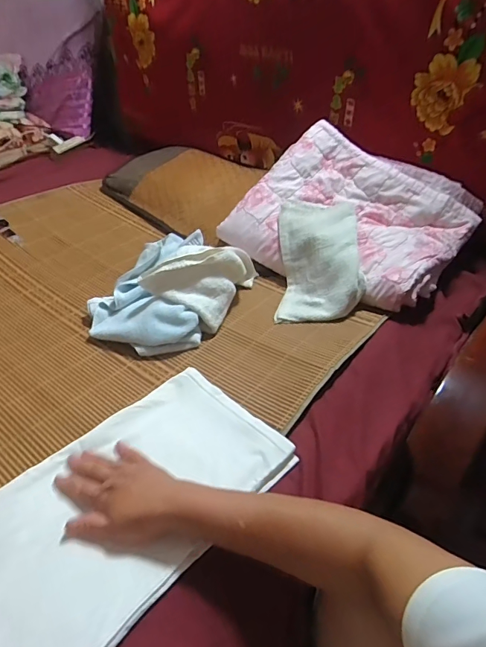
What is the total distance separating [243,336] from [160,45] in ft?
3.186

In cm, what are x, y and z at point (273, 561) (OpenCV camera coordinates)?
(3.0, 23.6, 41.9)

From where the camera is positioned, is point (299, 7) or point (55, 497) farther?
point (299, 7)

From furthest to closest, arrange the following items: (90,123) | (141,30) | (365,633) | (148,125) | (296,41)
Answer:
1. (90,123)
2. (148,125)
3. (141,30)
4. (296,41)
5. (365,633)

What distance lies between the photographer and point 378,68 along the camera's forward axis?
2.956 feet

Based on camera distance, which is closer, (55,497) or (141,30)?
(55,497)

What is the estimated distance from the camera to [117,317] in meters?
0.775

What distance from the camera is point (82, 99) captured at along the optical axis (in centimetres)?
151.6

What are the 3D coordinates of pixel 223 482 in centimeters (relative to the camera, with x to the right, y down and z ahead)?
(-2.4, 20.2, 53.6)

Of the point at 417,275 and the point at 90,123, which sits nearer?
the point at 417,275

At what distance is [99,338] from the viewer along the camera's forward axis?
76.6 centimetres

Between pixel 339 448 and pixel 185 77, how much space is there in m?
1.124

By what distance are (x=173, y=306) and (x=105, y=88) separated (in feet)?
3.823

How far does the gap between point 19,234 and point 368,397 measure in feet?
2.982

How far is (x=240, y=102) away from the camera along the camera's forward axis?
115.5 cm

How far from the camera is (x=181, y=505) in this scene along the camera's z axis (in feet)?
1.510

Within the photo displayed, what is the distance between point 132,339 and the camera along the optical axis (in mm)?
739

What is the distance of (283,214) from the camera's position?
912mm

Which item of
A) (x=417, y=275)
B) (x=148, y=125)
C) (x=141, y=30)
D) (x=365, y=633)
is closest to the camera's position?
(x=365, y=633)

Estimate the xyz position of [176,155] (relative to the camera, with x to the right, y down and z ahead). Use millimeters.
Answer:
(-199, -498, 1273)

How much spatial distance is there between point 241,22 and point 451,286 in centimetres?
80.8

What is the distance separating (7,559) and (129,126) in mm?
1381

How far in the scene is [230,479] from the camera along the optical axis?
53.7 cm
